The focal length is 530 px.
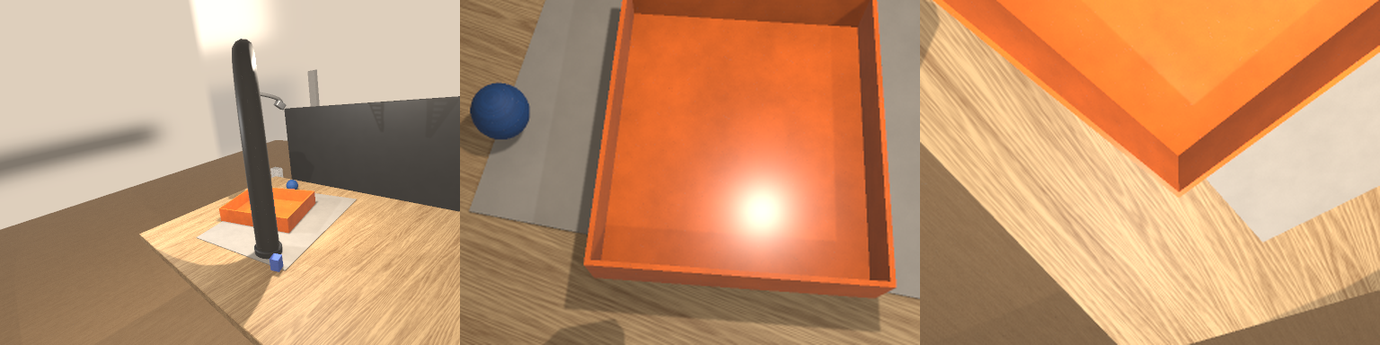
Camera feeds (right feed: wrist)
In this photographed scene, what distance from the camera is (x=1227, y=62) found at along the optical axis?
44.7 cm

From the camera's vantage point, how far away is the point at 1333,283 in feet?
2.026

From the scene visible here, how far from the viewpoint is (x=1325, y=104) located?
471 mm

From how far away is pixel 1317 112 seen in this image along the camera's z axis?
477 mm

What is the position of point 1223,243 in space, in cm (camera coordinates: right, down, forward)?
(8.1, 7.9, 58.3)

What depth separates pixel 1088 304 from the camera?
65.4 centimetres

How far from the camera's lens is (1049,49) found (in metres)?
0.440

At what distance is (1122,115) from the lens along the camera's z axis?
467 mm

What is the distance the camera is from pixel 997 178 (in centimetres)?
53.6

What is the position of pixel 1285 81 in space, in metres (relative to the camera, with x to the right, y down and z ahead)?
(0.111, -0.074, 0.442)

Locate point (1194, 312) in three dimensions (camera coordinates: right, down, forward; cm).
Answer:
(5.6, 17.7, 65.9)

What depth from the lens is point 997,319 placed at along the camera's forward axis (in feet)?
7.060
